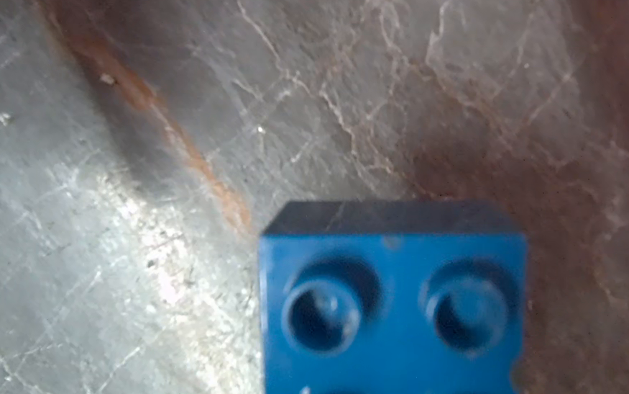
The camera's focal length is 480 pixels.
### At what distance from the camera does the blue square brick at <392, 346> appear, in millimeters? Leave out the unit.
58

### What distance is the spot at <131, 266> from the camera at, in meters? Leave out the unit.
0.122

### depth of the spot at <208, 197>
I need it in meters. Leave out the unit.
0.118

